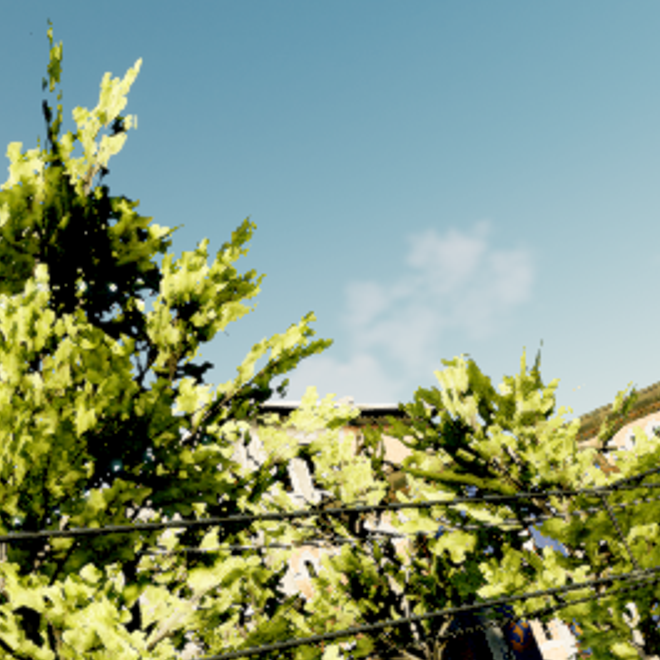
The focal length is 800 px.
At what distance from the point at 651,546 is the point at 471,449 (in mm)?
3469

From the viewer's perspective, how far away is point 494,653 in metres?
22.9

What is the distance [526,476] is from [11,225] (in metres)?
12.2

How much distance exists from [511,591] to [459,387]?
12.9ft

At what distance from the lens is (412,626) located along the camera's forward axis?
2088cm

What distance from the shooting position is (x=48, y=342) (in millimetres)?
7548

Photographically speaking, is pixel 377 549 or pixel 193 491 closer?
pixel 193 491

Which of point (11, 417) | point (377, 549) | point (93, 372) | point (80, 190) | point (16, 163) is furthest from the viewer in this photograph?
point (377, 549)

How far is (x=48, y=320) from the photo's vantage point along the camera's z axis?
7362mm

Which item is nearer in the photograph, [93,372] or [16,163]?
[93,372]

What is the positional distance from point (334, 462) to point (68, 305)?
1307 cm

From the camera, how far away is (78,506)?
262 inches

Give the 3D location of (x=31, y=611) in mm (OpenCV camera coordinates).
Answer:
(-2759, 2585, 7021)

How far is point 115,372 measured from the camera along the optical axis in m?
7.49

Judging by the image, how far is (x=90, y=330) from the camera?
7.36 meters

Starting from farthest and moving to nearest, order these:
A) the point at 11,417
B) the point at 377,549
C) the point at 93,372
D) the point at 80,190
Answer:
the point at 377,549
the point at 80,190
the point at 93,372
the point at 11,417

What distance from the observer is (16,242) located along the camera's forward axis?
769 cm

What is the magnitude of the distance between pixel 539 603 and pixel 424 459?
193 inches

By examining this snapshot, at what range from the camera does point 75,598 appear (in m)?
5.39

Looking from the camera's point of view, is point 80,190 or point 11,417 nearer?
point 11,417

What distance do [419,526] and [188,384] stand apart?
9147 millimetres

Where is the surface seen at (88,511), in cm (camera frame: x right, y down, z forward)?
(-212, 158, 671)

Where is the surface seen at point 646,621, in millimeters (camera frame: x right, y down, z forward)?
(5339, 5152, 16209)
